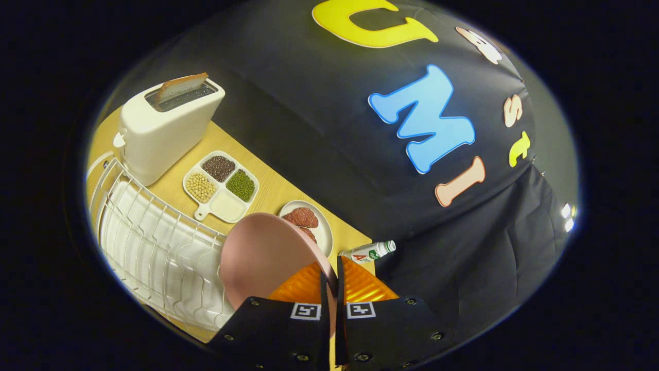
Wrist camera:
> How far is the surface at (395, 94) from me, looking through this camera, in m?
I'd estimate 0.378m.
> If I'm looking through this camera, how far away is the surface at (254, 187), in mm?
Around 408mm.
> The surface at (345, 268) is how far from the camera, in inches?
Close to 4.6in.
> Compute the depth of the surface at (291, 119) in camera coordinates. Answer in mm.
435mm or so.
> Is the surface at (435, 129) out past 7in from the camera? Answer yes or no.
Yes
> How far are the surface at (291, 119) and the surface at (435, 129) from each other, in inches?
Estimated: 17.9in.
